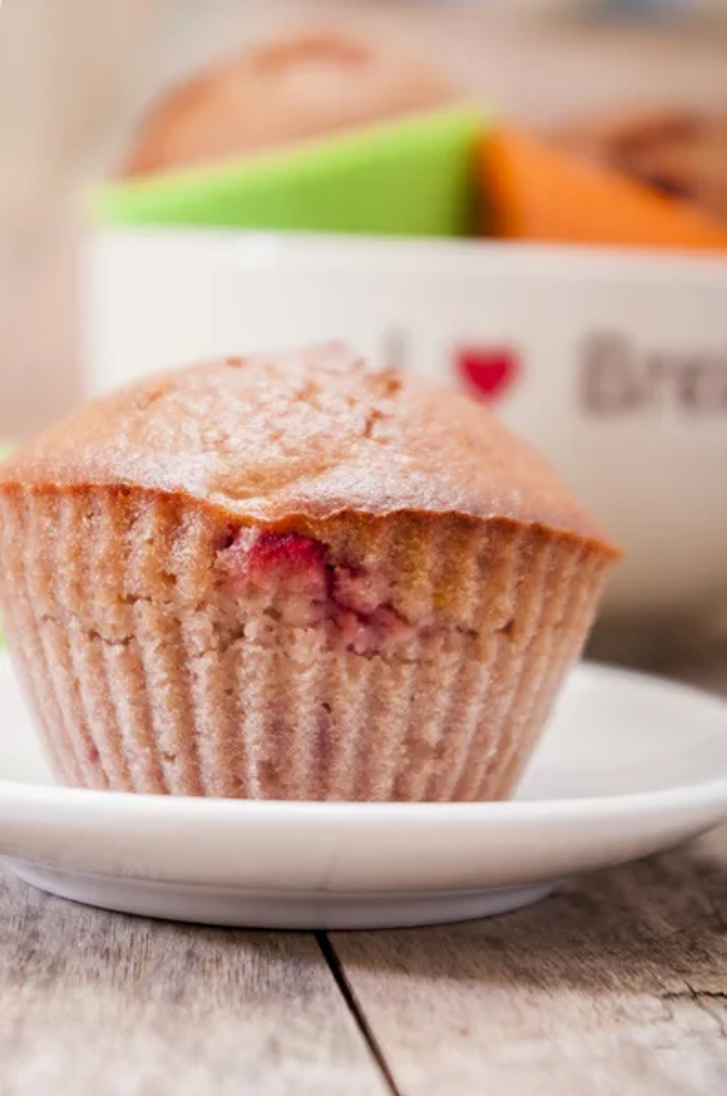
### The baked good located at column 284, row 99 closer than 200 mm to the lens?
nope

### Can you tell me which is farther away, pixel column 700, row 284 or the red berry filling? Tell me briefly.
Pixel column 700, row 284 is the more distant one.

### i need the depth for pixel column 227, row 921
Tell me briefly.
About 277 mm.

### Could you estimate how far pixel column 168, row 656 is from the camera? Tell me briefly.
I'd estimate 290 mm.

